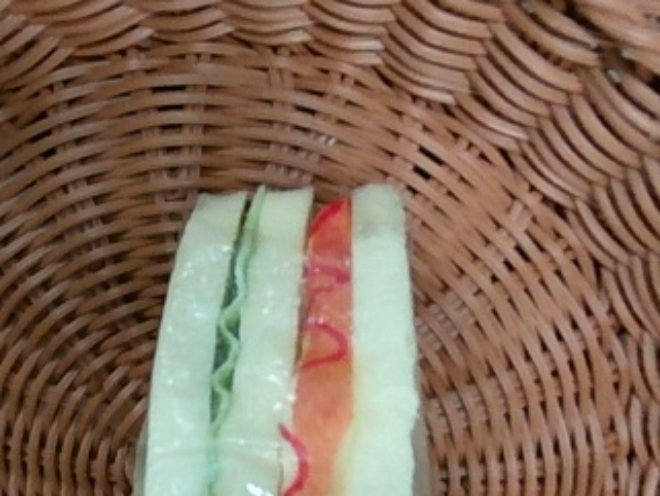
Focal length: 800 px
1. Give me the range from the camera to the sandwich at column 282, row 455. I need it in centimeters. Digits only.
14.1
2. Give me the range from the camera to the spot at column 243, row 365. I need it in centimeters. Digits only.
15.2
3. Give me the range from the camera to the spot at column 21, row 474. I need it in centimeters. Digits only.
20.6
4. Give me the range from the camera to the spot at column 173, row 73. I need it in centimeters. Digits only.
19.1
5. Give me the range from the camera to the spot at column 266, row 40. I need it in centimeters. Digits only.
18.8
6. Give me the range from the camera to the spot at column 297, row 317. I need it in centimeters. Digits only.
15.8
